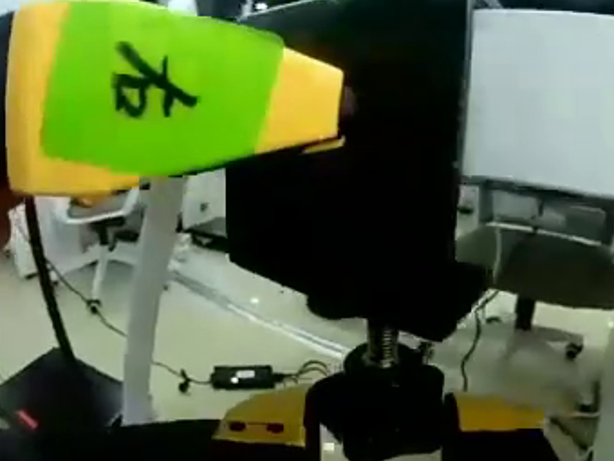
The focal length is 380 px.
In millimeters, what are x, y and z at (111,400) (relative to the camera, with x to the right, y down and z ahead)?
(-514, 424, 804)

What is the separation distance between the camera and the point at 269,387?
103.5 cm

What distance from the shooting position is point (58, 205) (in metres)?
1.20

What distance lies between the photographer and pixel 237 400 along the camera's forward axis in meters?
0.97

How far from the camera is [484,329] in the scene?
128.6cm

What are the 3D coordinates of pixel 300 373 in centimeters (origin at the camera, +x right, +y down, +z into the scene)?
(-3.2, 43.3, 110.8)

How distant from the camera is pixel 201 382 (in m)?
1.04

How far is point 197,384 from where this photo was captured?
103.3 cm

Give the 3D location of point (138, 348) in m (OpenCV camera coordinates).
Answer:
(-0.332, 0.223, 0.658)

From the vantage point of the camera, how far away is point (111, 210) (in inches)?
52.07

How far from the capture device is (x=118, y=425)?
0.73 metres

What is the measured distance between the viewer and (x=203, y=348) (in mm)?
1215
